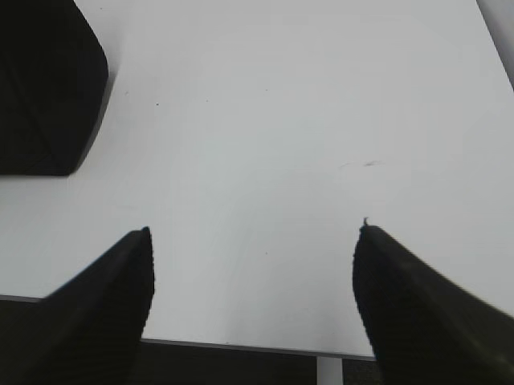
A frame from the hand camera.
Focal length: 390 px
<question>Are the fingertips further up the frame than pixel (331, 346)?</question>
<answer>Yes</answer>
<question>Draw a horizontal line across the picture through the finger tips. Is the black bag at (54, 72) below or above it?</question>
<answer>Above</answer>
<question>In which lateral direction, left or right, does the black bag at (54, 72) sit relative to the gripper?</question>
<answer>Left</answer>
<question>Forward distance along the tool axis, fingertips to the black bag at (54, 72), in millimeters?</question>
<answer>247 mm</answer>
